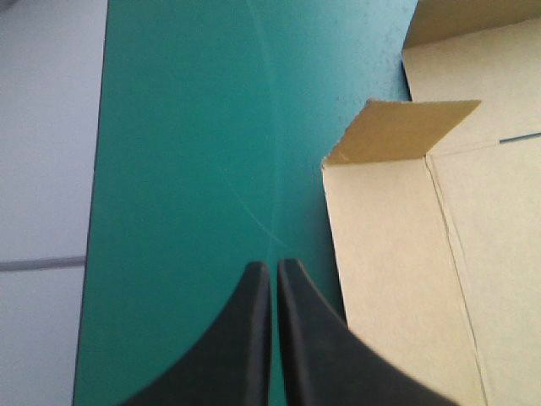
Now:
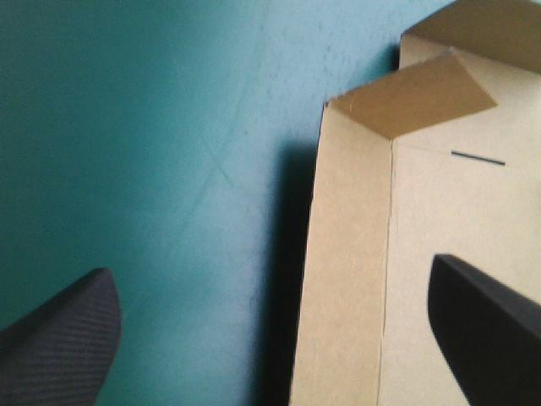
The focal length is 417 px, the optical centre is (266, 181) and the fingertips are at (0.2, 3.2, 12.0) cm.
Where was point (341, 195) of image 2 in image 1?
[373, 237]
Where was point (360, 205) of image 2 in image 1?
[402, 235]
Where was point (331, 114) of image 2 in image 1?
[331, 171]
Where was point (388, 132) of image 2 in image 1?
[410, 154]
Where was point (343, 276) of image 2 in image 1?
[401, 306]
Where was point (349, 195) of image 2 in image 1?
[384, 233]
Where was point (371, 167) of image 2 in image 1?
[405, 193]
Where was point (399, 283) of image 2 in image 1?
[479, 295]
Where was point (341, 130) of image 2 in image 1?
[350, 178]
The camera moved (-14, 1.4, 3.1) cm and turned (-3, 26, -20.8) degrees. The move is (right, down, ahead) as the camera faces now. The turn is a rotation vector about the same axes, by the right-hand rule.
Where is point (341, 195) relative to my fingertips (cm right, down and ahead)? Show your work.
Same point in image 1: (373, 237)
Lens distortion: small
Corrected for the turn = (373, 237) rotated by (3, -26, 20.8) degrees = (161, 215)
Disparity in x = 161 - 341 = -180 px
Pixels from centre = 161 - 266 = -105 px
Depth = (focal length · move right - pixels from centre · move ahead) / disparity = (417 · (-14) - (-105) · 3.1) / (-180) = (-5838 - (-325.5)) / (-180) = -5512.5 / (-180) = 30.6 cm
Right of the camera = (x - centre x) · depth / focal length = (341 - 266) · 30.6 / 417 = 5.5 cm
Down from the camera = (y - centre y) · depth / focal length = (195 - 181) · 30.6 / 417 = 1.0 cm
Offset = (right, down, depth) - fingertips = (5.5, 1.0, 30.6) - (0.2, 3.2, 12.0) = (5.3, -2.2, 18.6) cm
Between the fingers? no
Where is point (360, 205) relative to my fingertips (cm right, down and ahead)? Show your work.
Same point in image 1: (402, 235)
Lens distortion: small
Corrected for the turn = (402, 235) rotated by (3, -26, 20.8) degrees = (189, 221)
Disparity in x = 189 - 360 = -171 px
Pixels from centre = 189 - 266 = -77 px
Depth = (focal length · move right - pixels from centre · move ahead) / disparity = (417 · (-14) - (-77) · 3.1) / (-171) = (-5838 - (-238.7)) / (-171) = -5599.3 / (-171) = 32.7 cm
Right of the camera = (x - centre x) · depth / focal length = (360 - 266) · 32.7 / 417 = 7.4 cm
Down from the camera = (y - centre y) · depth / focal length = (205 - 181) · 32.7 / 417 = 1.9 cm
Offset = (right, down, depth) - fingertips = (7.4, 1.9, 32.7) - (0.2, 3.2, 12.0) = (7.2, -1.3, 20.7) cm
Between the fingers? no
